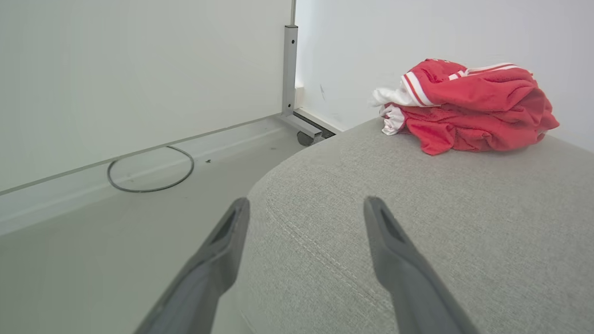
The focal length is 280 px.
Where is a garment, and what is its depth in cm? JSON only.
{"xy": [468, 106], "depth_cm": 33.0}
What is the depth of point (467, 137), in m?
0.354
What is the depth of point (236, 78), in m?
0.883
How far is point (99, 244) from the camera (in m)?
0.627
